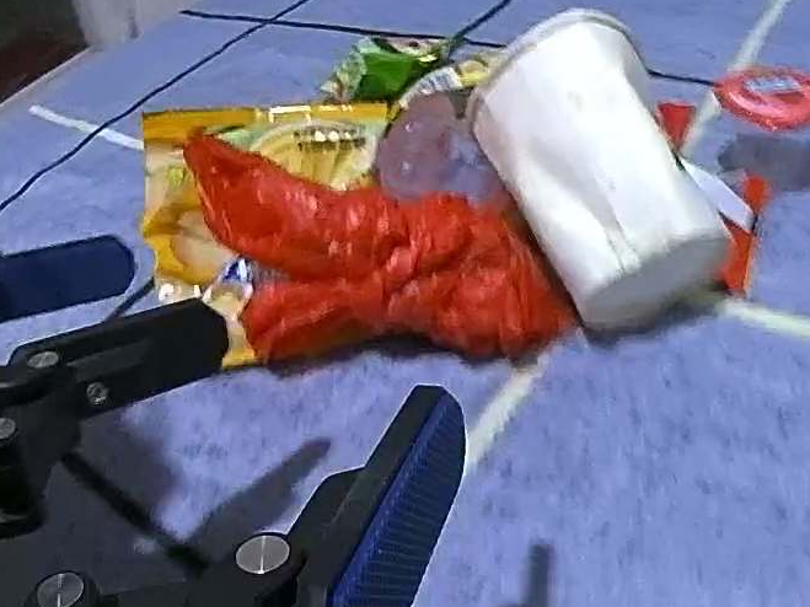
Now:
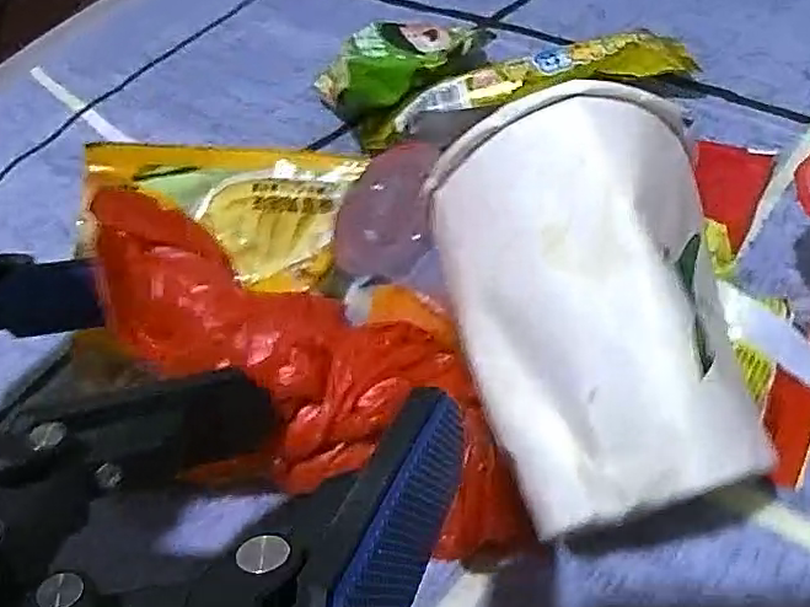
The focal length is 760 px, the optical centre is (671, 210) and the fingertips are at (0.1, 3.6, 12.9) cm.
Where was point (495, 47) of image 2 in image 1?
[462, 56]
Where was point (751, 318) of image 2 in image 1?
[699, 178]
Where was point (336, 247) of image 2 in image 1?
[377, 173]
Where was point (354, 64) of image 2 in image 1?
[367, 58]
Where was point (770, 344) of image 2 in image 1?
[713, 198]
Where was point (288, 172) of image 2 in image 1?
[321, 122]
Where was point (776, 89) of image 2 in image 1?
[688, 67]
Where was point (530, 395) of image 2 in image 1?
[567, 204]
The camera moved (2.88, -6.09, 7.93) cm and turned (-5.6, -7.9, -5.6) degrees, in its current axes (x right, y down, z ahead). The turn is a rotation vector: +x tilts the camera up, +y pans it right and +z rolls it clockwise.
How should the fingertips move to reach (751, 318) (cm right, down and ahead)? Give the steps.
Same point in image 1: (699, 178)
Lens distortion: small
Corrected for the turn = (699, 178) rotated by (5.6, 7.9, 5.6) degrees = (813, 110)
Shift in y = 110 − 318 = -208 px
Pixels from centre = 110 − 210 = -100 px
Depth = (focal length × move down − pixels from centre × move ahead) ÷ shift = (760 × (-6.09) − (-100) × 7.93) ÷ (-208) = (-4628.4 − (-793)) ÷ (-208) = -3835.4 ÷ (-208) = 18.4 cm
Right of the camera = (x − centre x) × depth ÷ focal length = (751 − 671) × 18.4 ÷ 760 = 1.9 cm
Down from the camera = (y − centre y) × depth ÷ focal length = (318 − 210) × 18.4 ÷ 760 = 2.6 cm
From the fingertips = (right, down, depth) − fingertips = (1.9, 2.6, 18.4) − (0.1, 3.6, 12.9) = (1.8, -1.0, 5.5) cm
Between the fingers? no
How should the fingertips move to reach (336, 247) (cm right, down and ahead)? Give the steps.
Same point in image 1: (377, 173)
Lens distortion: large, but it mostly cancels out here
Corrected for the turn = (377, 173) rotated by (5.6, 7.9, 5.6) degrees = (498, 78)
Shift in y = 78 − 247 = -169 px
Pixels from centre = 78 − 210 = -132 px
Depth = (focal length × move down − pixels from centre × move ahead) ÷ shift = (760 × (-6.09) − (-132) × 7.93) ÷ (-169) = (-4628.4 − (-1046.76)) ÷ (-169) = -3581.64 ÷ (-169) = 21.2 cm
Right of the camera ≈ -10.1 cm
Down from the camera ≈ 1.1 cm
From the fingertips = (right, down, depth) − fingertips = (-10.1, 1.1, 21.2) − (0.1, 3.6, 12.9) = (-10.2, -2.5, 8.3) cm
Between the fingers? no
